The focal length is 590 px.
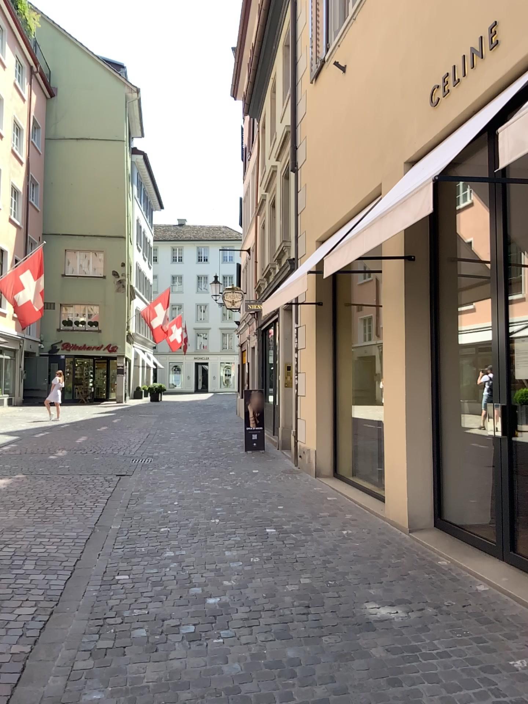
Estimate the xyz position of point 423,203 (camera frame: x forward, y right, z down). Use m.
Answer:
(3.69, 1.00, -0.92)

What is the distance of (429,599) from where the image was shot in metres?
3.81

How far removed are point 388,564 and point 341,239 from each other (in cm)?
255

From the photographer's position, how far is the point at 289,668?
2.98 meters

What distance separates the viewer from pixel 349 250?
4.51 metres

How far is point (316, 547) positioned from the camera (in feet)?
16.1

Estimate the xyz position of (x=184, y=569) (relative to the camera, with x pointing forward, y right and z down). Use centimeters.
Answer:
(445, -61, 166)

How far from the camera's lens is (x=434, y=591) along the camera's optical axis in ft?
12.9

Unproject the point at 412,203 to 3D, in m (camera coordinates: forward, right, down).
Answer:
(3.68, 0.92, -0.92)

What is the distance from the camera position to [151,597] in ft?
12.9

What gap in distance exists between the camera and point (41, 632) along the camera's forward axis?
136 inches

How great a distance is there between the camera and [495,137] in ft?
9.06

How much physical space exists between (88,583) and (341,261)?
3045 mm

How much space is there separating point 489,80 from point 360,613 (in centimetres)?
373

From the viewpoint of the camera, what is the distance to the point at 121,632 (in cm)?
344
